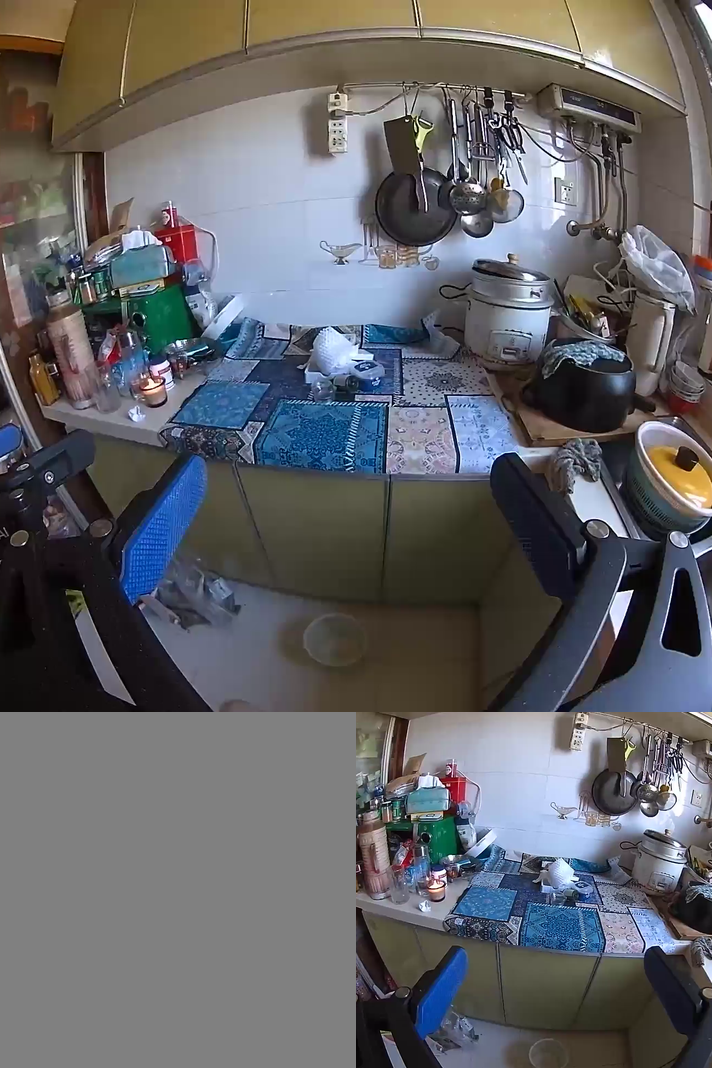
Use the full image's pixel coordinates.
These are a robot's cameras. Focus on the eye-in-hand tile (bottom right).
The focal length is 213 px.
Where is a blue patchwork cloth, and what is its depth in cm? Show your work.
Location: (562, 928)
Edges: (521, 924), (603, 932)
Span in the image = √((603 - 521)² + (932 - 924)²) = 82 px
Real span ≈ 24.3 cm
Distance from the camera = focal length · real span / span in the image = 213 · 24.3 / 82 = 63.1 cm
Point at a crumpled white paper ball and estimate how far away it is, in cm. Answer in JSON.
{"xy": [424, 906], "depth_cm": 57.6}
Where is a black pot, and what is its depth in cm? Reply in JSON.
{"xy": [701, 909], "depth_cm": 61.4}
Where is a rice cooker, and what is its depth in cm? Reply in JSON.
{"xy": [658, 866], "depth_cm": 79.9}
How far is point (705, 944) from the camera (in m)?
0.566
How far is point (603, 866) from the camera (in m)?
1.006
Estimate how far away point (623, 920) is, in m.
0.685
